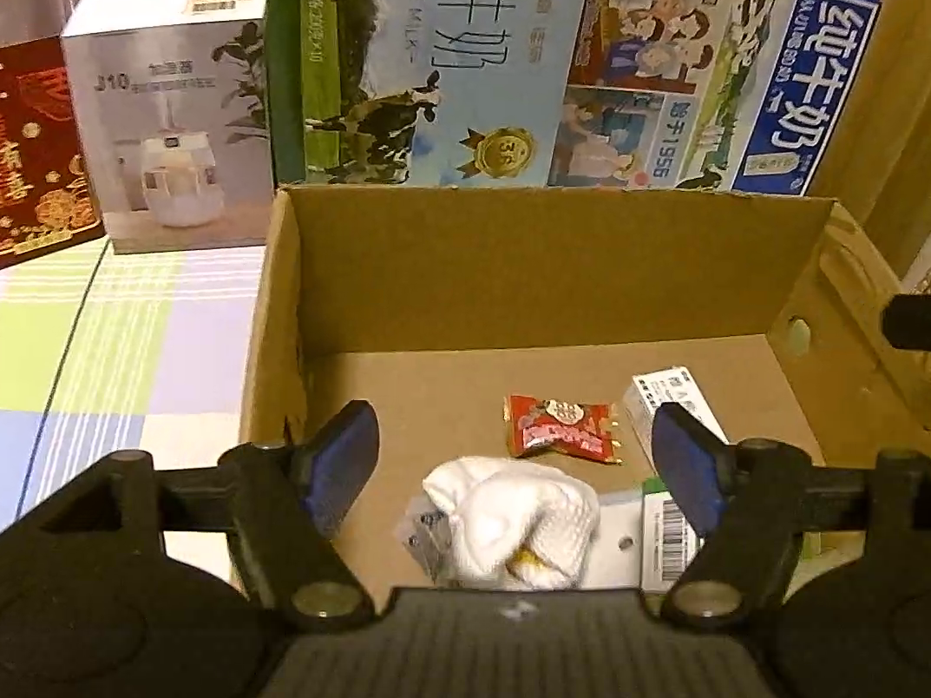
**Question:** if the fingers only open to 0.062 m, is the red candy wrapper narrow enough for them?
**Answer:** yes

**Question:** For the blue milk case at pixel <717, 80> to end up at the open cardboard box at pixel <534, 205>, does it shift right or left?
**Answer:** left

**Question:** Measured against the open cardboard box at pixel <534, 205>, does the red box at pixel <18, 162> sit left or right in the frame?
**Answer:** left

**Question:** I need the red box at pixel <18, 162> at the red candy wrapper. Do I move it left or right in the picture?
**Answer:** right

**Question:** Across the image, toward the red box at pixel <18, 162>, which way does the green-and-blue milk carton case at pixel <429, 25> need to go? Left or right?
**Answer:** left

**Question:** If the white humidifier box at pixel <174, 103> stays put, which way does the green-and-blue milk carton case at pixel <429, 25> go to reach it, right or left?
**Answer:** left

